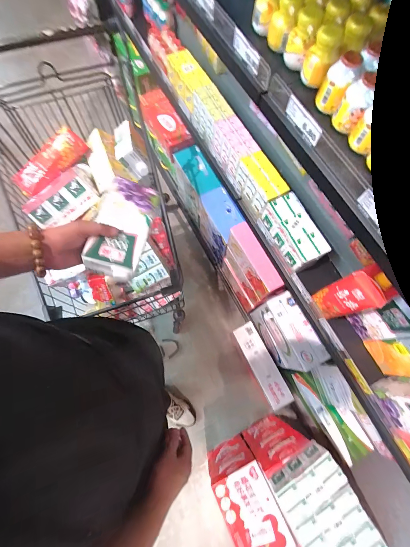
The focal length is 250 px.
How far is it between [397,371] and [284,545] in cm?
70.8

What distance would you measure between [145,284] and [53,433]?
53.1 centimetres

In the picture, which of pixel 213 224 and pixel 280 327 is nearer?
pixel 280 327

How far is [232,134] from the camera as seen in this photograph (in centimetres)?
71.8

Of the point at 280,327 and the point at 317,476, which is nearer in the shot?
the point at 317,476

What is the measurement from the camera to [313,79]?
44.8 cm

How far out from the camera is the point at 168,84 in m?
0.913

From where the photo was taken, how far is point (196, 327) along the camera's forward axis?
1.403 metres

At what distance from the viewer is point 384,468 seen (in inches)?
31.99

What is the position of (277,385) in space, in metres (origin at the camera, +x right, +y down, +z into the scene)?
(0.297, 0.461, 1.024)

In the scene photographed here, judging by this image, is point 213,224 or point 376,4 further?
point 213,224

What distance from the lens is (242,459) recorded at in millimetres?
926

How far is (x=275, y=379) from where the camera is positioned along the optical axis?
1019 mm

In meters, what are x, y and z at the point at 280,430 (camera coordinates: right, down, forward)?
(0.302, 0.625, 0.992)

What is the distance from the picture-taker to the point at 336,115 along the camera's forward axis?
1.398 feet

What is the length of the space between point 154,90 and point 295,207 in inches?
37.21

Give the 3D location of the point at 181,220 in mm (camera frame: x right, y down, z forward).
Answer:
(-143, -323, 1515)

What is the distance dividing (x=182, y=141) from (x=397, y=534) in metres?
1.521

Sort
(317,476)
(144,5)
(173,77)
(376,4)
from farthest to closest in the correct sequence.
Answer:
(144,5), (173,77), (317,476), (376,4)

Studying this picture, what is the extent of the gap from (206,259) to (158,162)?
60.6cm

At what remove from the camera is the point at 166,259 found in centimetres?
82.4

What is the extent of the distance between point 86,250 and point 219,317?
40.27 inches

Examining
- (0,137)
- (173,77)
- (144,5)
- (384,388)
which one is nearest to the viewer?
(384,388)
